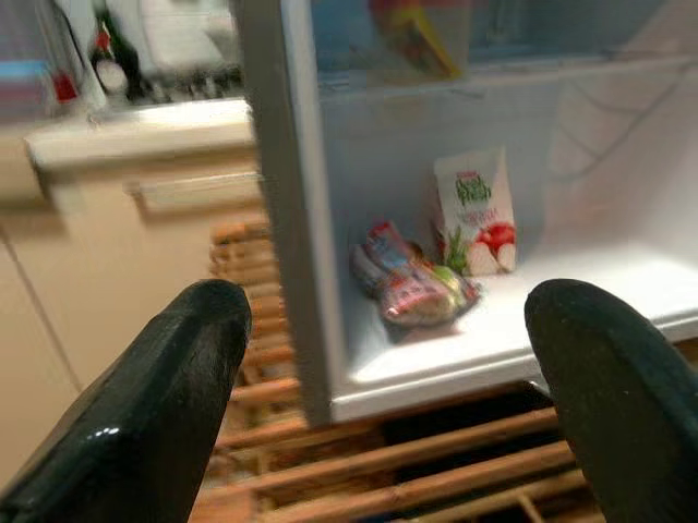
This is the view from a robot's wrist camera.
Can I get the width of the snack bag at (476, 229)?
=> Around 7.1 cm.
What is the true length of the snack bag at (476, 229), not its size in pixels?
=> Around 11.5 cm.
What's the depth to the snack bag at (476, 229)?
=> Around 41.5 cm.
